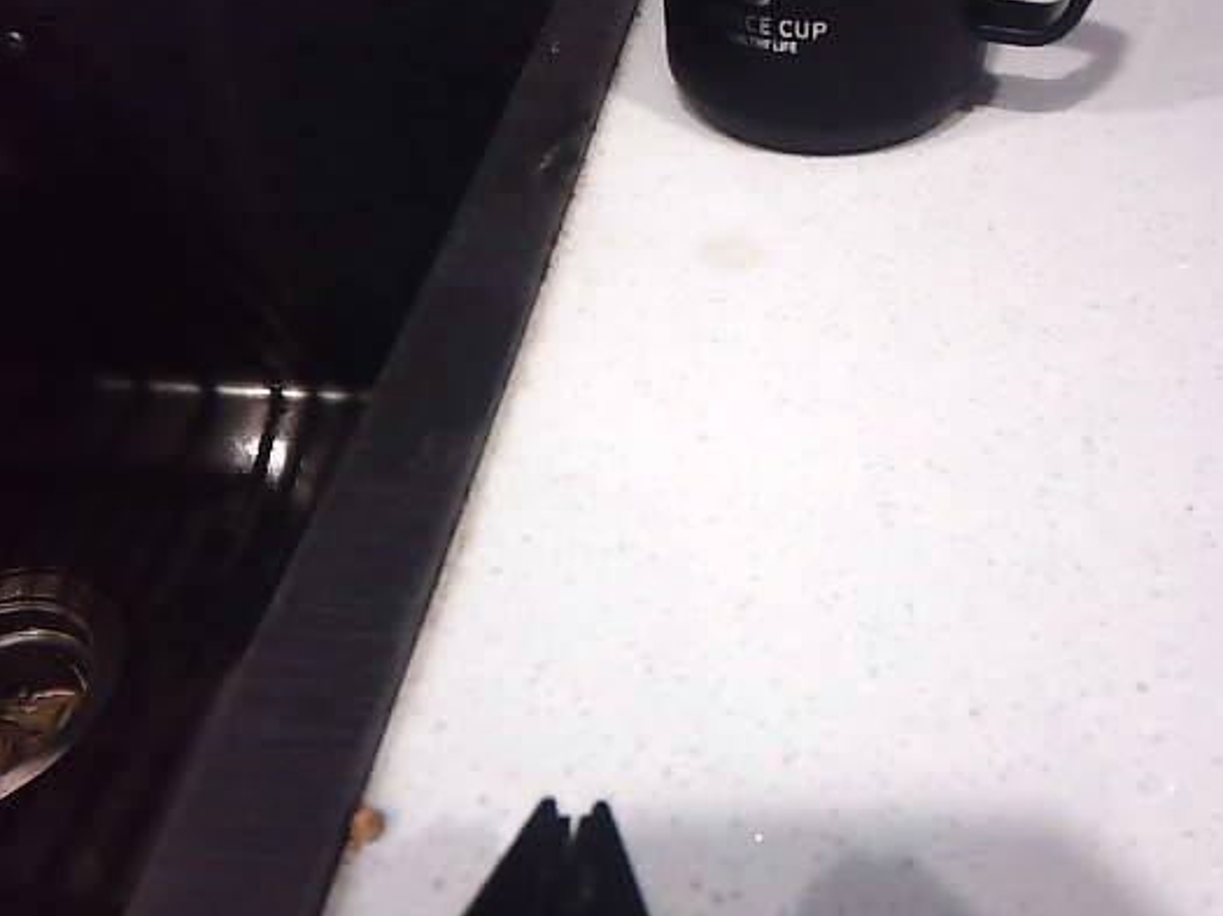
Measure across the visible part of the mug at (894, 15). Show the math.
Actual span ≈ 10.0 cm
Opposite edges: (667, 15), (1082, 15)
Apparent span = 1082 − 667 = 415 px
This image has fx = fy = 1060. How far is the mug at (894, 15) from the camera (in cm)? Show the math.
Depth = focal length × actual span ÷ apparent span = 1060 × 10.0 ÷ 415 = 25.5 cm
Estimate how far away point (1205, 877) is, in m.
0.137
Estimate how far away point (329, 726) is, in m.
0.152
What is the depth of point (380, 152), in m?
0.409
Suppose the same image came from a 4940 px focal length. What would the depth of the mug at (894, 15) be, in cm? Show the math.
Depth = focal length × actual span ÷ apparent span = 4940 × 10.0 ÷ 415 = 119.0 cm
